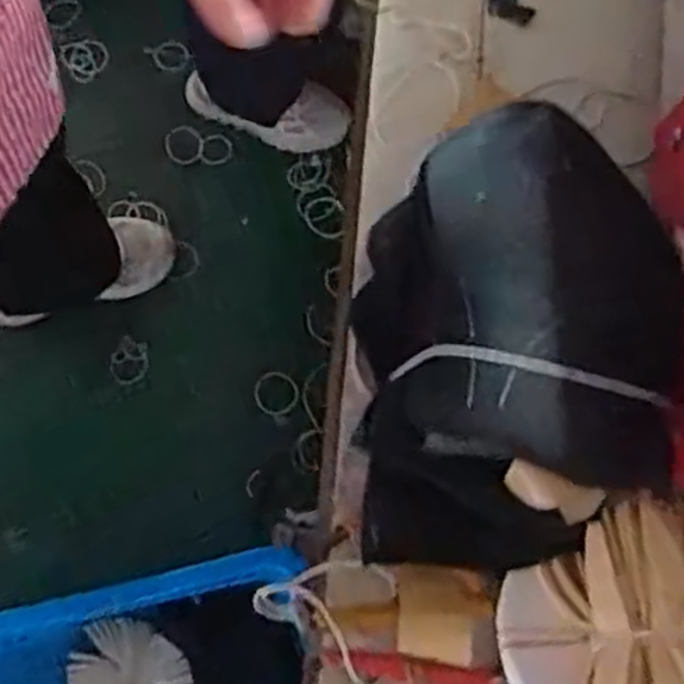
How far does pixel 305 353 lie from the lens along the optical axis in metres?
1.258

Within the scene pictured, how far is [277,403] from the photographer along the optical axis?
49.23 inches

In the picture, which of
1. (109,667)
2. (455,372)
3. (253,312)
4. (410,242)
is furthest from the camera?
(253,312)

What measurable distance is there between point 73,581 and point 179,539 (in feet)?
0.476

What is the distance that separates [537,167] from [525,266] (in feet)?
0.165

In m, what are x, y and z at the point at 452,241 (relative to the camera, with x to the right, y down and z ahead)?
(0.050, -0.046, 0.404)

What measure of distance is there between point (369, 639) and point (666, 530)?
0.149 meters

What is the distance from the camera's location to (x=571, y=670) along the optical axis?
421mm

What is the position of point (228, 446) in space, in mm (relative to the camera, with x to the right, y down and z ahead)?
(-156, 143, 1244)

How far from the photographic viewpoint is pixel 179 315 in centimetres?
128.9

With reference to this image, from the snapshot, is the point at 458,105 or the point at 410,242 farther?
the point at 458,105

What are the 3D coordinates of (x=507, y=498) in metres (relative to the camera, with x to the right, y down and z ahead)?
(0.073, 0.069, 0.406)

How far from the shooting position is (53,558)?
1.194 metres

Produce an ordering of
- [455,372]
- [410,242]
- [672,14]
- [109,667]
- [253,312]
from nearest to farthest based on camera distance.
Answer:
[455,372], [410,242], [672,14], [109,667], [253,312]

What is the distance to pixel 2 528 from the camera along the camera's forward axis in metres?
1.193

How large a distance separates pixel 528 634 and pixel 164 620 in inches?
29.91

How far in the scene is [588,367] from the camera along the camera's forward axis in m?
0.399

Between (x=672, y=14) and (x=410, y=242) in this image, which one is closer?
(x=410, y=242)

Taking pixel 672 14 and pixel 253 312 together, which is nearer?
pixel 672 14

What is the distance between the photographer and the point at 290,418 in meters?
1.241

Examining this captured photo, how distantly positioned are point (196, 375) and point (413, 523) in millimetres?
866

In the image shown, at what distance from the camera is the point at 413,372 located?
15.93 inches

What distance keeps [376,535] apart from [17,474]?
3.027 ft
